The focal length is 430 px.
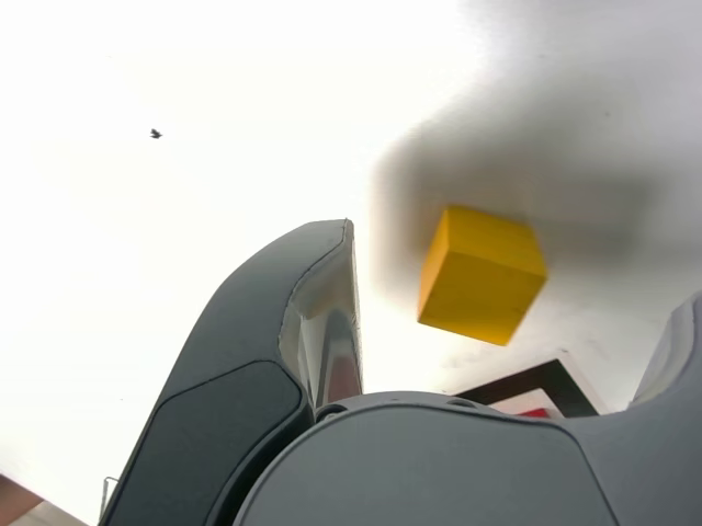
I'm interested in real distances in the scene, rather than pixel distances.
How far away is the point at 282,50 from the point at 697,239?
193 mm

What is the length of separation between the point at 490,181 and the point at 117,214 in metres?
0.20

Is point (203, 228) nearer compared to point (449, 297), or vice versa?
point (449, 297)

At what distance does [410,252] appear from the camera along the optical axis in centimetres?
21.4

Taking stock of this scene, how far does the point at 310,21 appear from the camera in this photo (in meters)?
0.16

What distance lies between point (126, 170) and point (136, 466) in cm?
19.1

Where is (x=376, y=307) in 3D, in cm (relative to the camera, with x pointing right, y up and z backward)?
(1.6, -2.4, -23.8)

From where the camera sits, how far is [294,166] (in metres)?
0.20

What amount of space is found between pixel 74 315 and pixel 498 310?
27.4 centimetres

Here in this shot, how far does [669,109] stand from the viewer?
0.16 metres

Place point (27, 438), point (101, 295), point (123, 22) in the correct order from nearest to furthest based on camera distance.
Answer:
point (123, 22), point (101, 295), point (27, 438)

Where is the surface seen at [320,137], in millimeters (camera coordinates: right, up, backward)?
(-12, 56, -189)

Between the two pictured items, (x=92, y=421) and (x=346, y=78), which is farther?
(x=92, y=421)

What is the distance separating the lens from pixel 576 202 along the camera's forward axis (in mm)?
184

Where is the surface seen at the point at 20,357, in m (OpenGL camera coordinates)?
(-0.255, -0.074, -0.331)

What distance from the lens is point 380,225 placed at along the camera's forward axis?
0.21 m

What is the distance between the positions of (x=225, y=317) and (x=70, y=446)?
425 millimetres

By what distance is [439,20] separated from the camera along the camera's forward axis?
156 mm

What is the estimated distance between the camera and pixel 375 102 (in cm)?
17.6

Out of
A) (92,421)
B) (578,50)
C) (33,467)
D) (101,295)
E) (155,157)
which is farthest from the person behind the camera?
(33,467)

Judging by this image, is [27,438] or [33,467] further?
[33,467]

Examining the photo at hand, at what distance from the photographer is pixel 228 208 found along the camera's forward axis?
0.716ft

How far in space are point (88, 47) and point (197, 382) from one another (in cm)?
18.2
